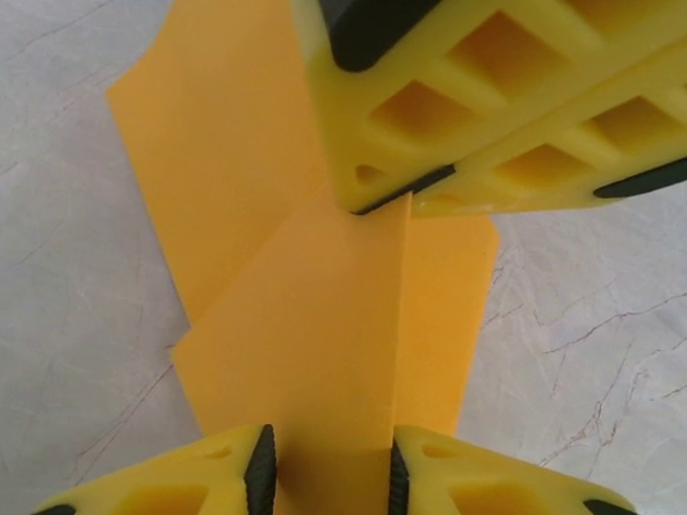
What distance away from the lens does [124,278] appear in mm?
136

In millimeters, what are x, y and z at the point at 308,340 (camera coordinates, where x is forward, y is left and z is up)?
(93, 7, -15)

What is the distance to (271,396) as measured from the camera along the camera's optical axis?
0.101m

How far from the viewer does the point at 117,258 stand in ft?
0.456

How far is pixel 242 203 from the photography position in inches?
5.37

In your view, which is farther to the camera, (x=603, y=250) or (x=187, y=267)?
(x=603, y=250)

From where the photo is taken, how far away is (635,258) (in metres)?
0.159

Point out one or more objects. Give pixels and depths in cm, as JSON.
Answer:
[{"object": "paper", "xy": [305, 324], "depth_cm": 9.3}]

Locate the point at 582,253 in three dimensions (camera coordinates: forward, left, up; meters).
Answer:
(0.157, -0.073, 0.001)

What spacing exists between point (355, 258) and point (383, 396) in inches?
0.92

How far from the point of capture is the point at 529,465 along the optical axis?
73 millimetres

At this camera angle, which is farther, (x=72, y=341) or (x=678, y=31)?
(x=72, y=341)

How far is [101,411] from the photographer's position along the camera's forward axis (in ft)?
0.394

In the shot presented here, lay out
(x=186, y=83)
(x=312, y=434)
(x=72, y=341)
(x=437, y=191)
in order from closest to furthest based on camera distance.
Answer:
(x=437, y=191)
(x=312, y=434)
(x=72, y=341)
(x=186, y=83)

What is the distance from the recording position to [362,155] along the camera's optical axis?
65 millimetres

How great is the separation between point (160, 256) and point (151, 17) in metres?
0.101

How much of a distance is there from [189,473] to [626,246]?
147 mm

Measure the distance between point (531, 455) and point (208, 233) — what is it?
10.3 cm
